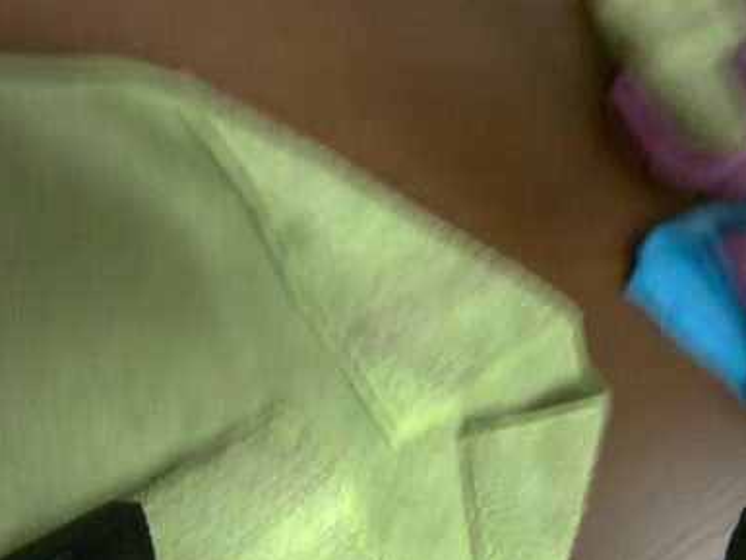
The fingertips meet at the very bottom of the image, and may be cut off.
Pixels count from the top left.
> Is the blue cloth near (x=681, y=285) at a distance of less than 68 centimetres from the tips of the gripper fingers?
yes
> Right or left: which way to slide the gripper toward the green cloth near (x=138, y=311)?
left
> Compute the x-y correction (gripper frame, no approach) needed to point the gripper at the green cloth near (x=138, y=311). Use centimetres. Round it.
11 centimetres left, 3 centimetres down
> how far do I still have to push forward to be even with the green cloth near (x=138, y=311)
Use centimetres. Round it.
13 centimetres
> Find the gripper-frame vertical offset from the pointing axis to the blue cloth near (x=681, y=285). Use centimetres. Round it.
10 centimetres down
